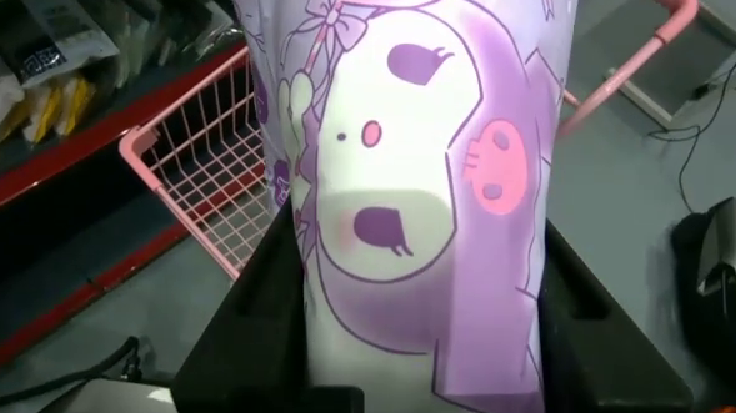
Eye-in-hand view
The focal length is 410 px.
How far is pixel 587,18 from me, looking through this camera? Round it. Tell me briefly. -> Around 171 centimetres.
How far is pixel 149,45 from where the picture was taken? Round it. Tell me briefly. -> 75 centimetres.
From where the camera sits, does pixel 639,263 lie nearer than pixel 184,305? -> no
